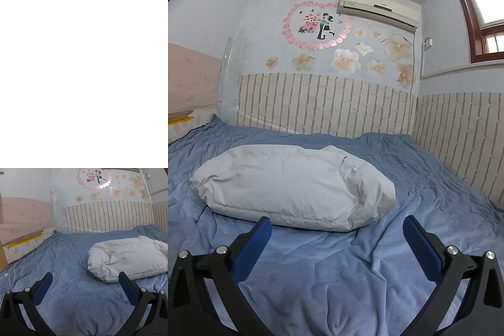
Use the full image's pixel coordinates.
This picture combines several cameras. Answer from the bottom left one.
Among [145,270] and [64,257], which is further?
[64,257]

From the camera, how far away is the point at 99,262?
325mm

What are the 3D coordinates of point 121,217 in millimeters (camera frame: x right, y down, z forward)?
(710, -661, 1337)

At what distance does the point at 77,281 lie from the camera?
1.175 ft

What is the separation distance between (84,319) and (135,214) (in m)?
1.747

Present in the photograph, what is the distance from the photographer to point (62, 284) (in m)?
0.341

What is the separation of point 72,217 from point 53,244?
0.758 m

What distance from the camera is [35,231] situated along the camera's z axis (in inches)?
40.29

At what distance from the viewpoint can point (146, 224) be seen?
1252 millimetres

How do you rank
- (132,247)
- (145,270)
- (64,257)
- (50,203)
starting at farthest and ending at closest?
1. (50,203)
2. (64,257)
3. (132,247)
4. (145,270)

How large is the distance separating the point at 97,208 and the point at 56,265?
131.7cm

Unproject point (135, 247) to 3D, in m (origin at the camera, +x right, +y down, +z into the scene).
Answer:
(0.242, -0.020, 0.326)

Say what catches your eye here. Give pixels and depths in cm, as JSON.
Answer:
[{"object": "rumpled blue fleece bedspread", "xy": [65, 271], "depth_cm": 44.5}]

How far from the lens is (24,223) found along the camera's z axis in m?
0.797

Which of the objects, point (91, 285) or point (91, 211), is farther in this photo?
point (91, 211)

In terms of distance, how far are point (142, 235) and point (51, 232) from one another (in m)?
1.577

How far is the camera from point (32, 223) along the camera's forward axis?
36.88 inches

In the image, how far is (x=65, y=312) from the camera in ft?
0.626
